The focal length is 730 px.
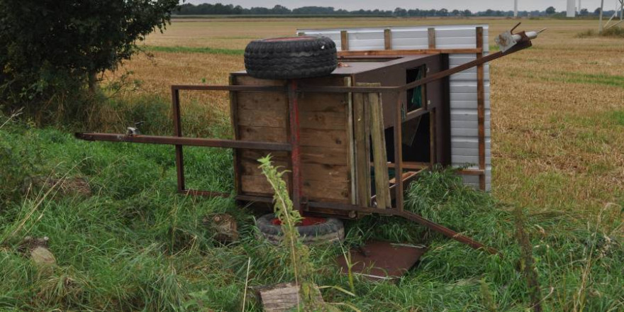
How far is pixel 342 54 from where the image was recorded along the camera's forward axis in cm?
837

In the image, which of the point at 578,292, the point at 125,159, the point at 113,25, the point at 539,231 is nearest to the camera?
the point at 578,292

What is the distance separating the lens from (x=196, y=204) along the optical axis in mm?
6648

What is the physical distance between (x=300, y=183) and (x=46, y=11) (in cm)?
541

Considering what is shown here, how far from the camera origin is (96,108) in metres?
10.8

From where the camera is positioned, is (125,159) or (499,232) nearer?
(499,232)

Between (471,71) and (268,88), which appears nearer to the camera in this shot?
(268,88)

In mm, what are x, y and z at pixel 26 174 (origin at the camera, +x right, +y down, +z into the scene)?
(-2416, 159, 6164)

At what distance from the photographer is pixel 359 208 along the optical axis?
6070 mm

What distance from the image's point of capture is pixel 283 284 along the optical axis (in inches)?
178

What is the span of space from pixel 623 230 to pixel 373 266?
2158 mm

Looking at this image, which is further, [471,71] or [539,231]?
[471,71]

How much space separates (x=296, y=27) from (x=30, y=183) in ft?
238

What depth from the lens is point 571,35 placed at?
154ft

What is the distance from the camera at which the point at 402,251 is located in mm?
5977

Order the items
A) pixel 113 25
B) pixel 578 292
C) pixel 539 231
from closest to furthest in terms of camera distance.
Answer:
pixel 578 292, pixel 539 231, pixel 113 25

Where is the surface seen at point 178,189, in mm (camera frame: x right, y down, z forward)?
(-1279, 322, 6969)

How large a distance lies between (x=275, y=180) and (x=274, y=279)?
1.78m

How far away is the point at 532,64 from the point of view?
2489 centimetres

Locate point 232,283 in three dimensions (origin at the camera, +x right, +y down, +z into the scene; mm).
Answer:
(-549, 875, 5008)

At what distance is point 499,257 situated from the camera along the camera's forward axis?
5.34 metres

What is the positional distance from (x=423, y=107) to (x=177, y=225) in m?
2.97

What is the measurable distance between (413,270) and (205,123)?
20.2ft
